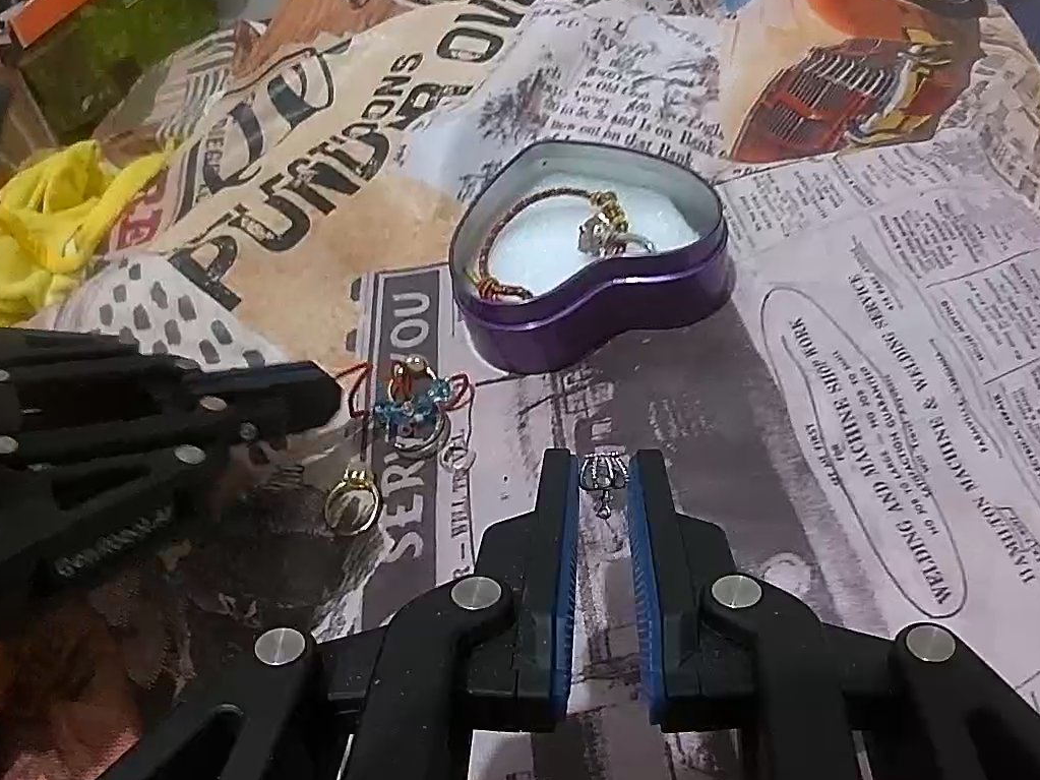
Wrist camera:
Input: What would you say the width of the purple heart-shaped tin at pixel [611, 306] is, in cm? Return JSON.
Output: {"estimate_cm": 10.1}
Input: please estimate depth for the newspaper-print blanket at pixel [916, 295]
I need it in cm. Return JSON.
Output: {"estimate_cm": 21.1}
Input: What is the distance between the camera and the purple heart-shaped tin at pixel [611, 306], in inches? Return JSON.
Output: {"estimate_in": 8.5}
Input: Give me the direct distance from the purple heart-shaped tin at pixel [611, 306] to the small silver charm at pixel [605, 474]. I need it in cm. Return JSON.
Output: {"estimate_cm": 6.1}
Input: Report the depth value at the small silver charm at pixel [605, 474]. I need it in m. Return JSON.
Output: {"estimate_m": 0.181}
